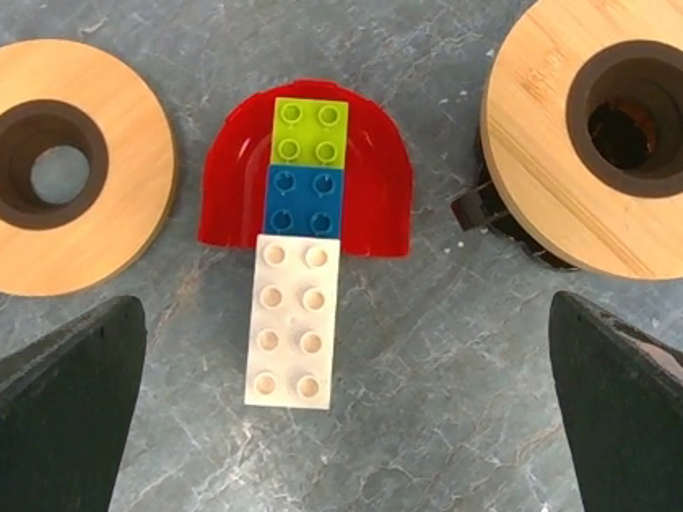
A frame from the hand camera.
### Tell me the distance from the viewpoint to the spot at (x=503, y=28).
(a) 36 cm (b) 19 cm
a

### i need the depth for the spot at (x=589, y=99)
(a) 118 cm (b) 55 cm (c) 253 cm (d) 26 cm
d

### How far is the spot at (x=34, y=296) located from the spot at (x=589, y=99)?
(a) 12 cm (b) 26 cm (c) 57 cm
b

